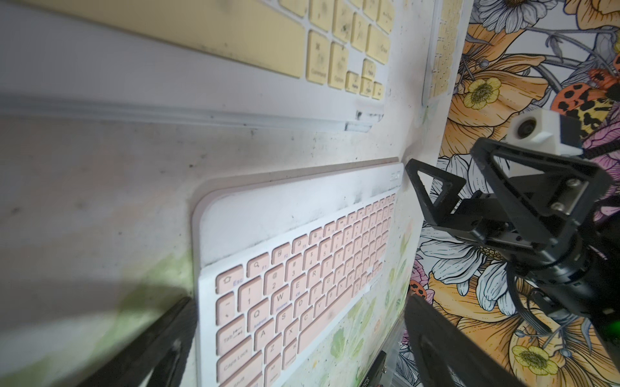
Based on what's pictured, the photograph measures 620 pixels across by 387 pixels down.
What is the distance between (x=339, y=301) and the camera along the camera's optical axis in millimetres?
215

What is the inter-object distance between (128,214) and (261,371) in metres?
0.130

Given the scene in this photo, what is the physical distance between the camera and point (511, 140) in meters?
0.246

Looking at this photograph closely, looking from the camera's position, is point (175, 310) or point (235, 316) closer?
point (175, 310)

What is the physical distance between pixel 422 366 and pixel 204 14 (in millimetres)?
140

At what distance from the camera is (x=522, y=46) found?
16.42 inches

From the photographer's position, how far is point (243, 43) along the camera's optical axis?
0.077 meters

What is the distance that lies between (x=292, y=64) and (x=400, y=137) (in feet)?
0.660

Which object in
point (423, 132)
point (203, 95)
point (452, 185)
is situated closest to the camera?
point (203, 95)

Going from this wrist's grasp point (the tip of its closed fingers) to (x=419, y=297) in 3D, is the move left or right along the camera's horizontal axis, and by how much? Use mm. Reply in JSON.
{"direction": "right", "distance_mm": 48}

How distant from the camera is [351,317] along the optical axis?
26.0cm

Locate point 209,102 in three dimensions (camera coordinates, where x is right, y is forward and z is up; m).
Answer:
(-0.034, 0.078, 0.028)

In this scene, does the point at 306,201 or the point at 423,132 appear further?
the point at 423,132

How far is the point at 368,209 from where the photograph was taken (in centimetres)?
21.9

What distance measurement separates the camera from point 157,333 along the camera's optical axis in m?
0.072

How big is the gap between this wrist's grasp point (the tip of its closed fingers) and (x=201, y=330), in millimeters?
48

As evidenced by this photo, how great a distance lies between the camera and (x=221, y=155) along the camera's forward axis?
0.300 ft

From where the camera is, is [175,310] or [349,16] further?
[349,16]

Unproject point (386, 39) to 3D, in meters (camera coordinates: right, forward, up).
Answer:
(0.053, 0.140, 0.090)

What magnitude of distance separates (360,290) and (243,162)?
0.221 metres

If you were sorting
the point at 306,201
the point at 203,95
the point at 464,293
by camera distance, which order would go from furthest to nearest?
1. the point at 464,293
2. the point at 306,201
3. the point at 203,95

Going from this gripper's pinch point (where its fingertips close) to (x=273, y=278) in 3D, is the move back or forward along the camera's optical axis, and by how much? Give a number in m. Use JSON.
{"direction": "forward", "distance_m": 0.035}

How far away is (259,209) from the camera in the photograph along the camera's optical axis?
0.111 m

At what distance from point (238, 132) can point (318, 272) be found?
0.396 feet

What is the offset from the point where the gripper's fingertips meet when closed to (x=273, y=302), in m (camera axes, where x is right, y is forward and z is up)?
(-0.019, 0.040, -0.017)

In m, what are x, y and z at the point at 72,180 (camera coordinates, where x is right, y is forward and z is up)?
(-0.064, 0.060, 0.002)

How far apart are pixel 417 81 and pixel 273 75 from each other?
0.234 metres
